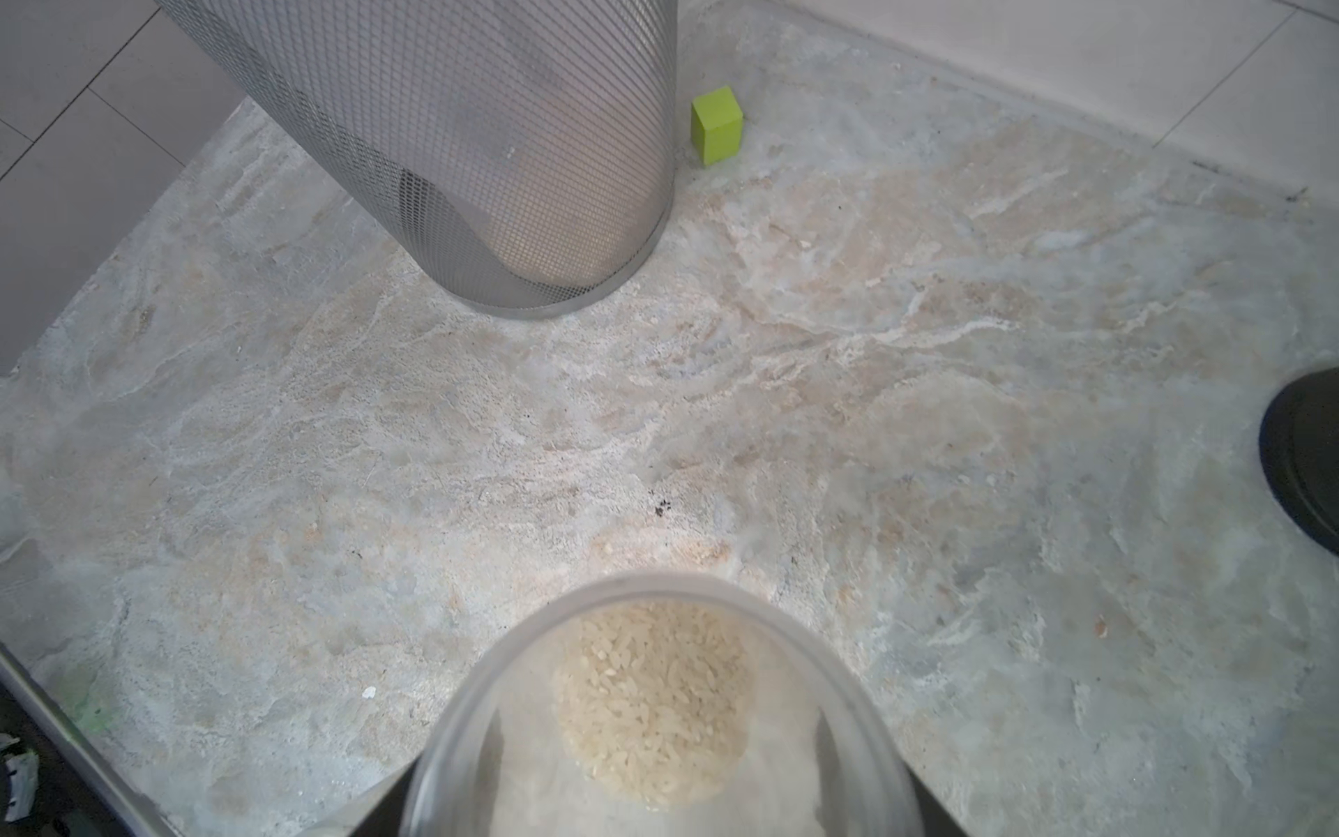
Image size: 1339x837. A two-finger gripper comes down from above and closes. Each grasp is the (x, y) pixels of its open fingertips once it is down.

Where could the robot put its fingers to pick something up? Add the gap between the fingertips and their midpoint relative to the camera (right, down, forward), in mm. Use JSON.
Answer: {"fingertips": [[683, 149], [747, 126]], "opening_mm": 54, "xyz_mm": [53, -226, 372]}

